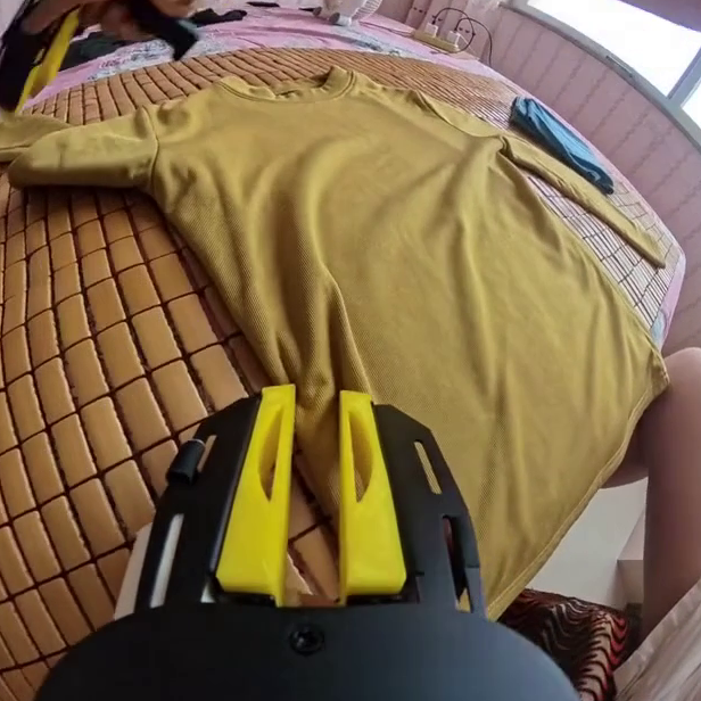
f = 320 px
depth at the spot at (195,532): 0.061 m
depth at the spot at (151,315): 0.205 m
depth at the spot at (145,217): 0.249 m
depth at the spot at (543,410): 0.255 m
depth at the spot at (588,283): 0.364 m
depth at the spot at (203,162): 0.290 m
